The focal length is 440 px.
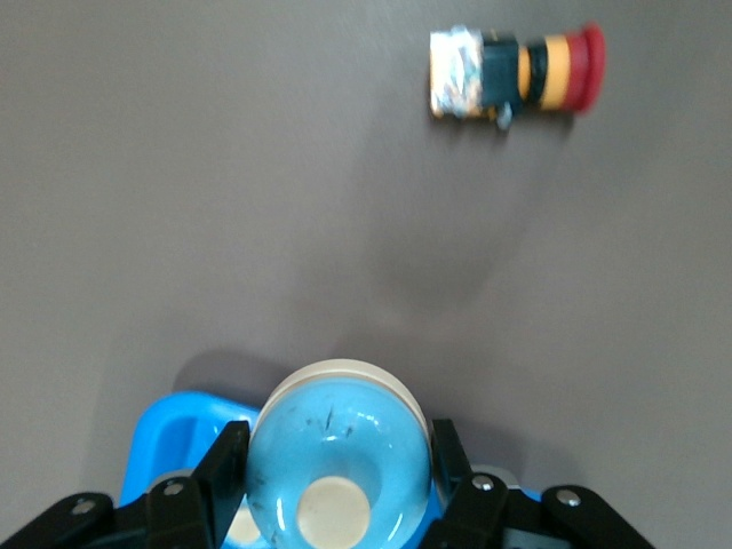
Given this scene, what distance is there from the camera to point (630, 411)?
25.8cm

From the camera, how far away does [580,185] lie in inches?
9.29

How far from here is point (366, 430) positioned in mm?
124

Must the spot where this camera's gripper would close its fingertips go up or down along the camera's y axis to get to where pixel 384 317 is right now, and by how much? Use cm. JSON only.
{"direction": "up", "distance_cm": 3.6}

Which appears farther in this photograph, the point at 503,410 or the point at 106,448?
the point at 106,448

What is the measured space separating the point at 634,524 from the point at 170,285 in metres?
0.32

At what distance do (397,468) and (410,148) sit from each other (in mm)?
168

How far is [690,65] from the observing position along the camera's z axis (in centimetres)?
22.3

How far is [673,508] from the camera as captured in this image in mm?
269

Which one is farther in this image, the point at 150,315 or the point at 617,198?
the point at 150,315

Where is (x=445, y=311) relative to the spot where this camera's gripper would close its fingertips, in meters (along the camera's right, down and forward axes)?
(0.055, -0.040, 0.089)

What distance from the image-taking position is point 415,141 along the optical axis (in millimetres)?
236

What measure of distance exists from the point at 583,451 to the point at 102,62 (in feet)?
1.16

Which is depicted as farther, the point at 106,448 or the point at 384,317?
the point at 106,448

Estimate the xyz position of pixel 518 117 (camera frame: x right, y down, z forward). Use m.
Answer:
(0.079, -0.083, 0.231)

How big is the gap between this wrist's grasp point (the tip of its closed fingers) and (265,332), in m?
0.11

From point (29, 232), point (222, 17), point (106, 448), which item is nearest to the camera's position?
point (222, 17)

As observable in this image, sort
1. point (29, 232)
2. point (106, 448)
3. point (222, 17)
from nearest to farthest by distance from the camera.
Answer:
point (222, 17) → point (29, 232) → point (106, 448)

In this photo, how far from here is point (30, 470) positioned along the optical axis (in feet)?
0.95

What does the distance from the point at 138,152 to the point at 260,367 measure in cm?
14.1

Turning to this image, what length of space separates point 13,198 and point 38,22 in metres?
0.10

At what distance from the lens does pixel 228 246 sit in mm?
253

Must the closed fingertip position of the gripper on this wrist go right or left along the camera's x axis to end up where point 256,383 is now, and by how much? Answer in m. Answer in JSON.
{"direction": "left", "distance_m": 0.057}

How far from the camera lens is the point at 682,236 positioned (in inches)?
9.38

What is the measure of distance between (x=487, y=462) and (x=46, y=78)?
337 mm

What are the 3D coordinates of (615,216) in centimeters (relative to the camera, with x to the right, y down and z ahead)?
(13.4, -3.2, 23.8)

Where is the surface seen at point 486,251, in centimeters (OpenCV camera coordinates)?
(6.5, -1.4, 24.5)
